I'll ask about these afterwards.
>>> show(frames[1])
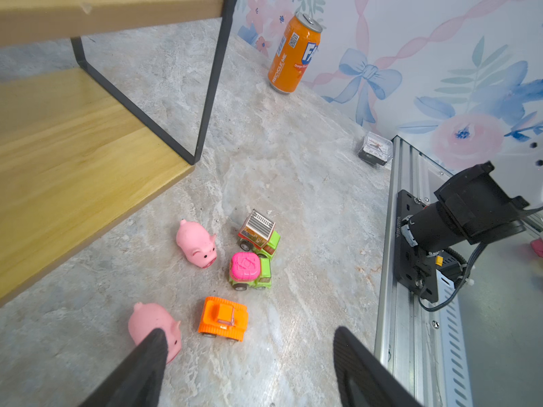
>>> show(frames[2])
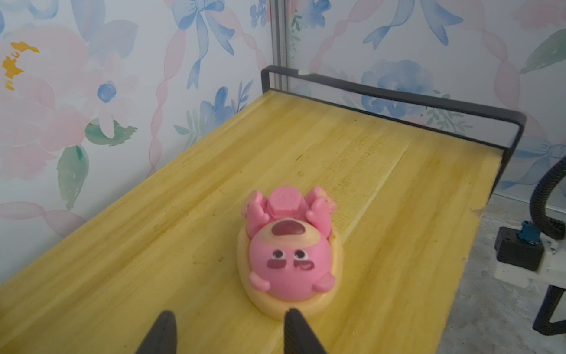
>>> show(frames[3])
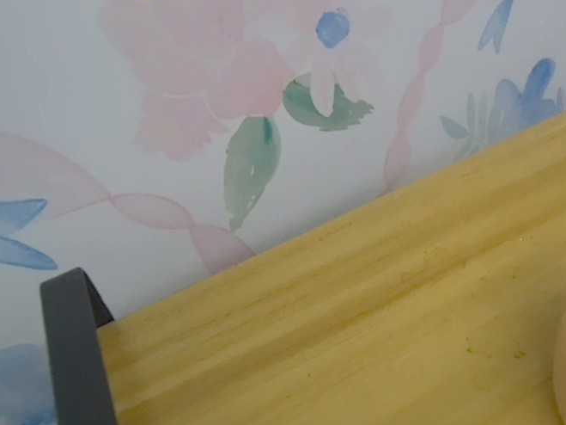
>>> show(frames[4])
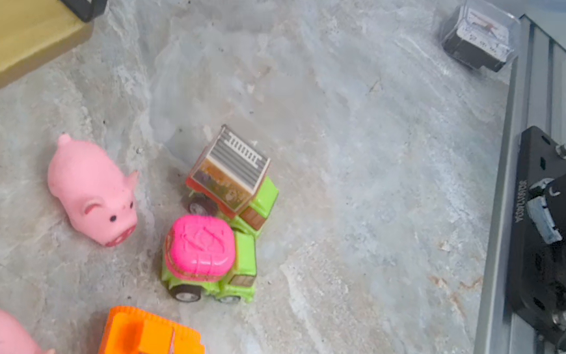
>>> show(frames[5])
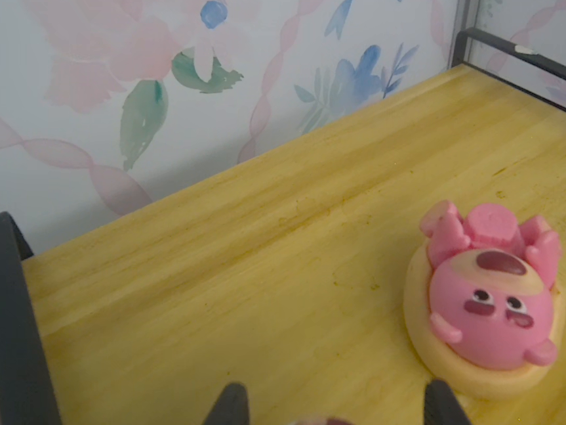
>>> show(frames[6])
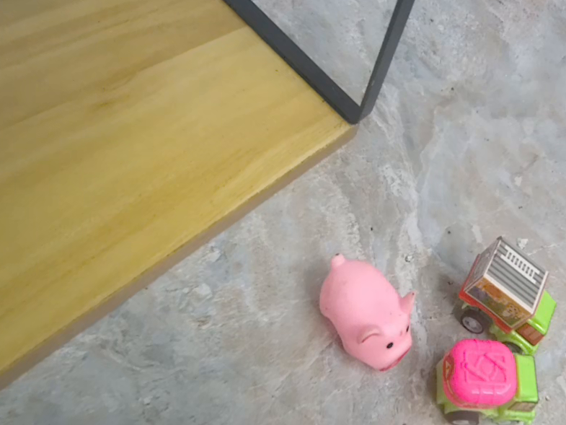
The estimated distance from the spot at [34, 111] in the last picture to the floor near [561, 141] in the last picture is 29.5 centimeters.
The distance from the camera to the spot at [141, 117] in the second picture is 45.6 centimeters.
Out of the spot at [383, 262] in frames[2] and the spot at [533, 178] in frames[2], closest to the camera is the spot at [383, 262] in frames[2].
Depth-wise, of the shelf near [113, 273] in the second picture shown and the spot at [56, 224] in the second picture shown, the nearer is the shelf near [113, 273] in the second picture shown.
